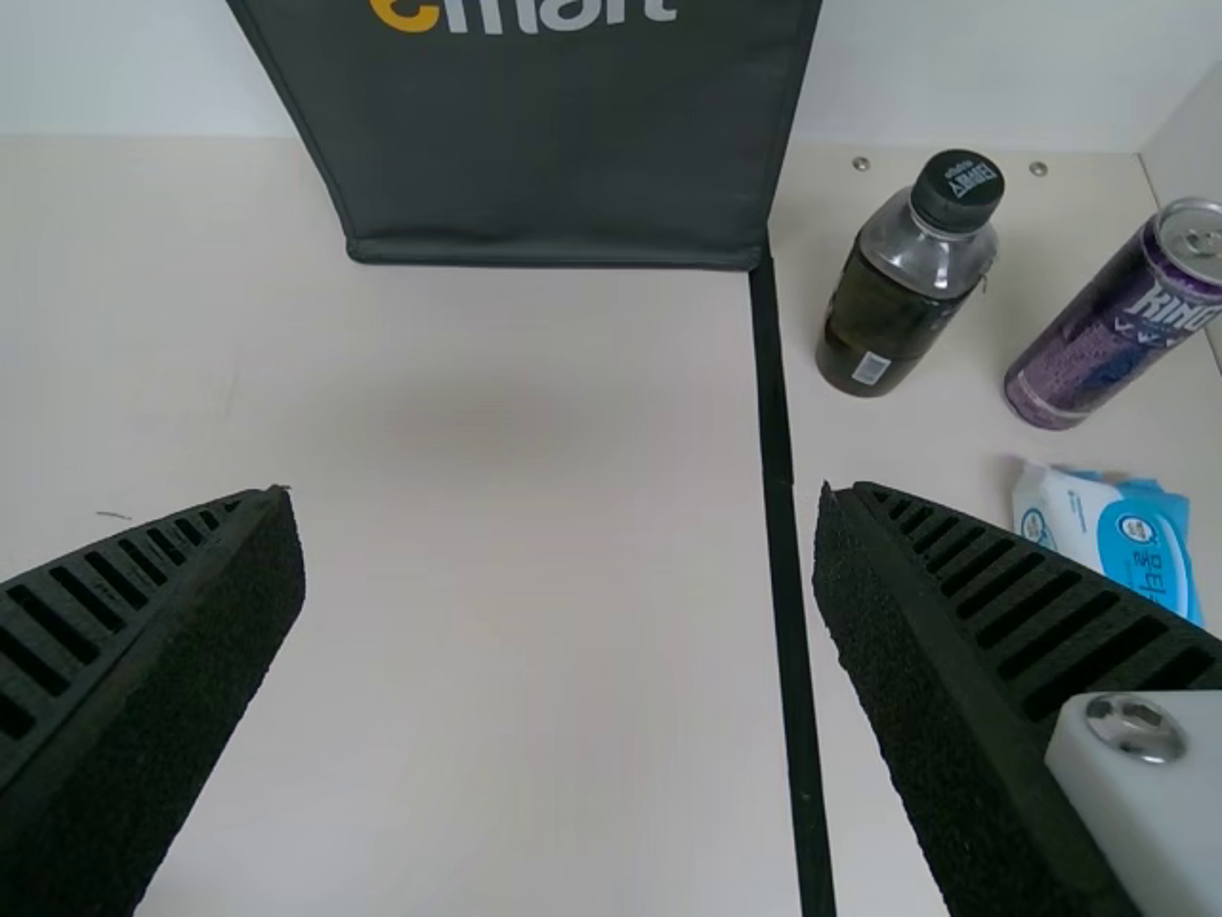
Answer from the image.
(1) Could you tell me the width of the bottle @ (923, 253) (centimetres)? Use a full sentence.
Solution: A gripper closing on the bottle @ (923, 253) needs an opening of about 6.7 cm.
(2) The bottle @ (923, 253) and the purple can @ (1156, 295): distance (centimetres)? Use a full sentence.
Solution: The bottle @ (923, 253) and the purple can @ (1156, 295) sit about 11.7 cm from each other.
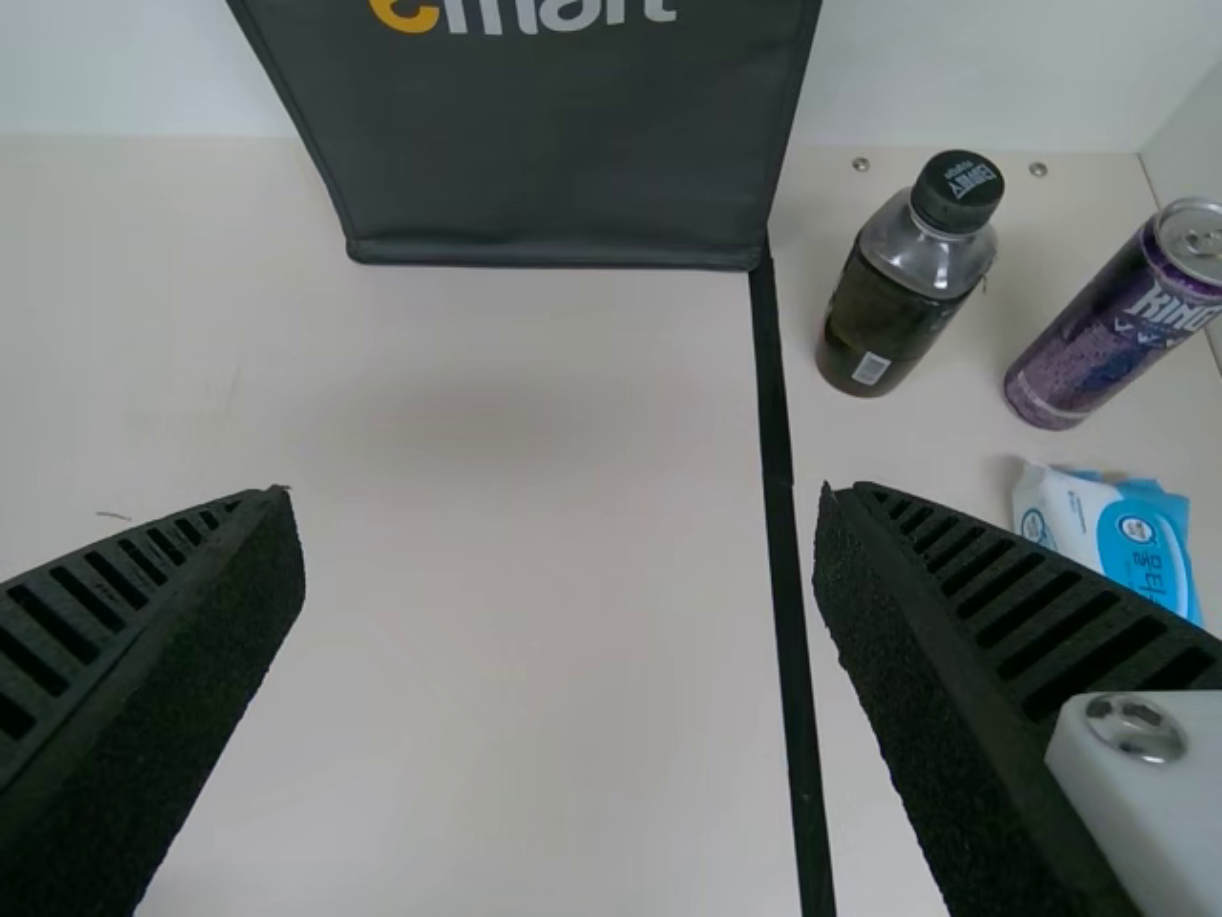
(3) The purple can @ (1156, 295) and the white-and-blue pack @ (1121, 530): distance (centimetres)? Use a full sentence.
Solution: The purple can @ (1156, 295) and the white-and-blue pack @ (1121, 530) sit about 13.2 cm from each other.
